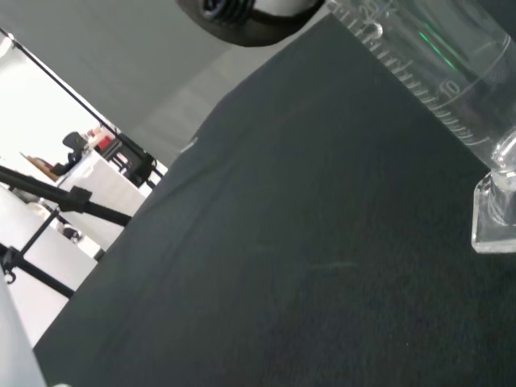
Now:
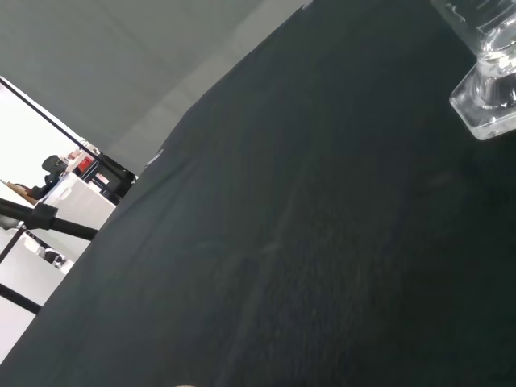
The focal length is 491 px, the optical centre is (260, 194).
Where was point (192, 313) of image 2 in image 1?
[252, 321]
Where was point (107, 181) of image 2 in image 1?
[126, 161]
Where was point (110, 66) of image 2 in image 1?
[139, 47]
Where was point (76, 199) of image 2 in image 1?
[98, 178]
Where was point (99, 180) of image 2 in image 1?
[119, 159]
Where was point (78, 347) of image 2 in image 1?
[122, 339]
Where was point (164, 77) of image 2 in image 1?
[191, 61]
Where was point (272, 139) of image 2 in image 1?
[327, 142]
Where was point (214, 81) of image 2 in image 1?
[241, 67]
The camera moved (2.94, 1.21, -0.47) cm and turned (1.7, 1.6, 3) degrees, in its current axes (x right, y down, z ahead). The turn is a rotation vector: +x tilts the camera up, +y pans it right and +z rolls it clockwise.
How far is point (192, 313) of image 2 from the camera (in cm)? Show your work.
In image 1: (252, 321)
Lens distortion: small
With the camera's turn undone = (252, 321) rotated by (-1.7, -1.6, -3) degrees = (245, 337)
Parallax in x = 245 − 192 = 53 px
Pixels from centre = 245 − 260 = -15 px
Depth = (focal length × move right − pixels from centre × move ahead) / parallax = (491 × 2.94 − (-15) × (-0.47)) / 53 = (1443.54 − 7.05) / 53 = 1436.49 / 53 = 27.1 cm
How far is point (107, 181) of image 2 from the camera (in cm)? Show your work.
In image 1: (126, 161)
Lens distortion: small
With the camera's turn undone = (126, 161) rotated by (-1.7, -1.6, -3) degrees = (110, 183)
Parallax in x = 110 − 107 = 3 px, too small to triangulate
Estimated depth ≈ 367.9 cm
